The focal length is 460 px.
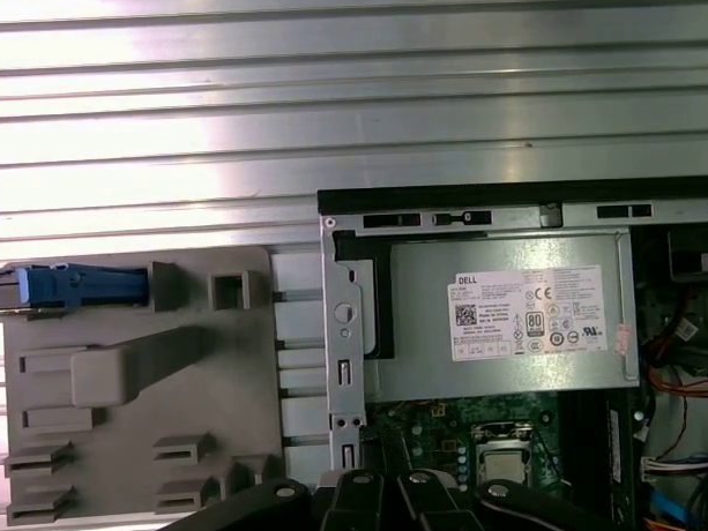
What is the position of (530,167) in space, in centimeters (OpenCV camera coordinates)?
(15.0, -8.3, 38.7)

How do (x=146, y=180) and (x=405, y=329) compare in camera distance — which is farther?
(x=146, y=180)

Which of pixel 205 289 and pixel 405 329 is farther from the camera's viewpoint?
pixel 205 289

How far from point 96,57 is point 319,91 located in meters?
0.19

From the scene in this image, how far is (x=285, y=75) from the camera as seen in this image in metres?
0.39

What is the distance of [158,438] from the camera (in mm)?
365

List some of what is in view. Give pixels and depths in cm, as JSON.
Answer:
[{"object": "disk", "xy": [76, 288], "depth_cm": 24.9}]

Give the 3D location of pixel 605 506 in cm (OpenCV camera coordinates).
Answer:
(19.5, 18.7, 34.8)

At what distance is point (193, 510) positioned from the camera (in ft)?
1.12

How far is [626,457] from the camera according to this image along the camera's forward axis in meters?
0.33

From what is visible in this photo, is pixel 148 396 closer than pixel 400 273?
No

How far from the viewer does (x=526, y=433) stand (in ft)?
1.17

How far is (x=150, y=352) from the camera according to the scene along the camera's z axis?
0.27 m

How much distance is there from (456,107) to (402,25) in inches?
3.33

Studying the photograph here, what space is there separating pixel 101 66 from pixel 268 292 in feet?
0.78

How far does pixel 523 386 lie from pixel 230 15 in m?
0.37

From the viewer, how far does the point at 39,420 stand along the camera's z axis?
355 millimetres

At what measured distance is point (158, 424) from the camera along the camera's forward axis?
366mm
